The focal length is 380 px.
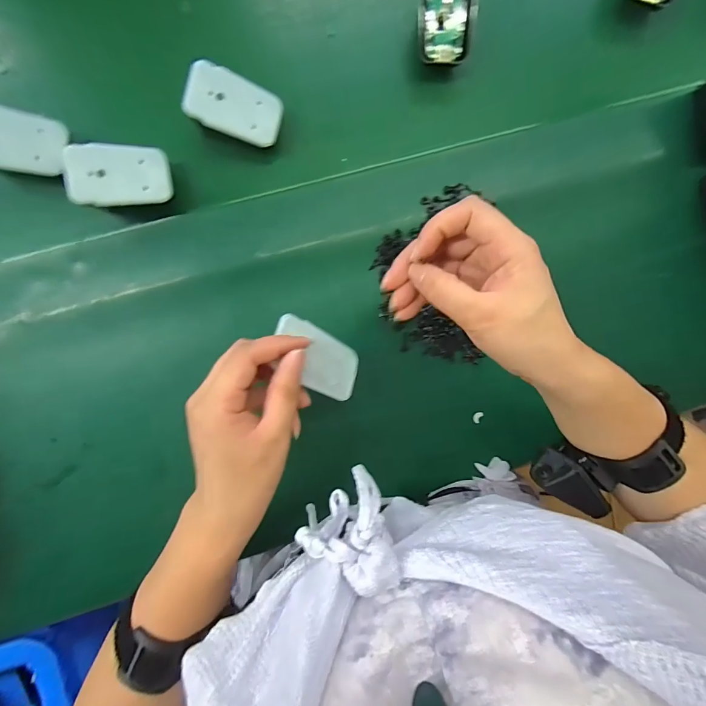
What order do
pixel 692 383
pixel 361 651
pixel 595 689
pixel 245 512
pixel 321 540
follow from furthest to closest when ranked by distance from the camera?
pixel 692 383
pixel 245 512
pixel 321 540
pixel 361 651
pixel 595 689

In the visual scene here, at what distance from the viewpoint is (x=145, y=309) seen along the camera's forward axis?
319 mm

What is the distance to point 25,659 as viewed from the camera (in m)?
0.308

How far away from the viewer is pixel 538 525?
20.1cm

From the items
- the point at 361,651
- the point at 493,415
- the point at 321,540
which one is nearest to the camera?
the point at 361,651

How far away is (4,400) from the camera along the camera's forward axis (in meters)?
0.301

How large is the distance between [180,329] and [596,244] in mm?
465

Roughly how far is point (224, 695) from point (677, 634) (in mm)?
187

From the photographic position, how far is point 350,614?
0.183 m

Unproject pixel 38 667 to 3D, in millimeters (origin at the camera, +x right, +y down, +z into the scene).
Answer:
(-261, 261, 312)

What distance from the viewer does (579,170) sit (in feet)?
1.427

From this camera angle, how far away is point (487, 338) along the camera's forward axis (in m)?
0.218

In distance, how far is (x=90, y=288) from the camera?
1.017 feet

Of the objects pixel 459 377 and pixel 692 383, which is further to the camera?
pixel 692 383

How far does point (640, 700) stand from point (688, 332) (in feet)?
1.278

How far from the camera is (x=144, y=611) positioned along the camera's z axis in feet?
0.773

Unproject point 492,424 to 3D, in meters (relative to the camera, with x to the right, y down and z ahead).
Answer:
(0.128, 0.066, 0.346)

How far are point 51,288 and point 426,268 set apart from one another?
0.975ft

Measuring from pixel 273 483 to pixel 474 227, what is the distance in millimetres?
194

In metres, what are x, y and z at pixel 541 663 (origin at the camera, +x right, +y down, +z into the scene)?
(0.076, 0.125, 0.151)

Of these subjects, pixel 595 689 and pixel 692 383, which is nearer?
pixel 595 689

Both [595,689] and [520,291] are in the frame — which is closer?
[595,689]

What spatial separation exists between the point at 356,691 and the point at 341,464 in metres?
0.188
